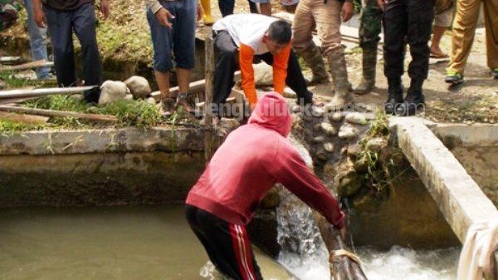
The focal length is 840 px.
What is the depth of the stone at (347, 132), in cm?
757.4
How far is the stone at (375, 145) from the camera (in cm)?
735.5
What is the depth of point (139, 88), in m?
8.47
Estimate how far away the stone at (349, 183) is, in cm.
747.7
